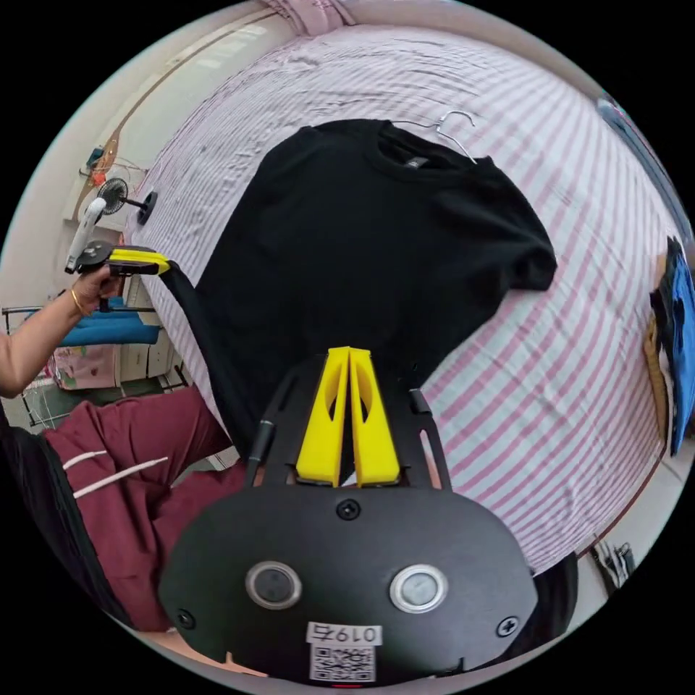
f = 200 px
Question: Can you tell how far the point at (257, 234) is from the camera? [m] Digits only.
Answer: 0.336

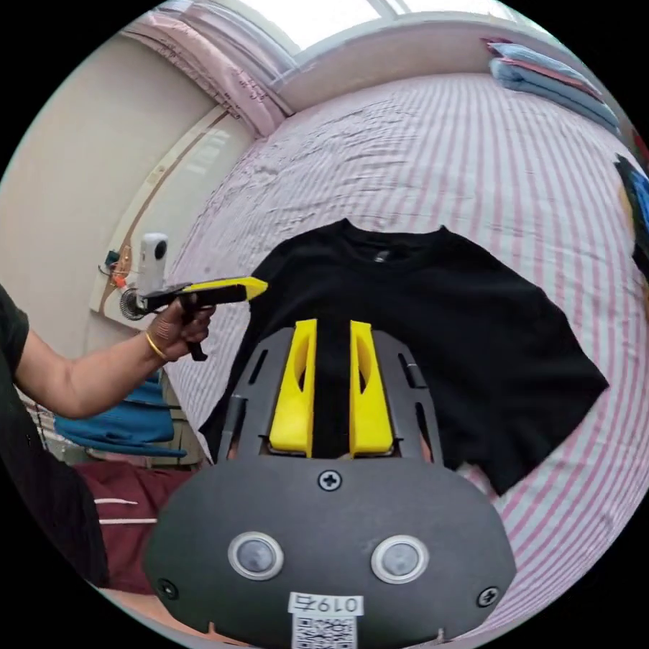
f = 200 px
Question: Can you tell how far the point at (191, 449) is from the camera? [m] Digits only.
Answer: 1.517

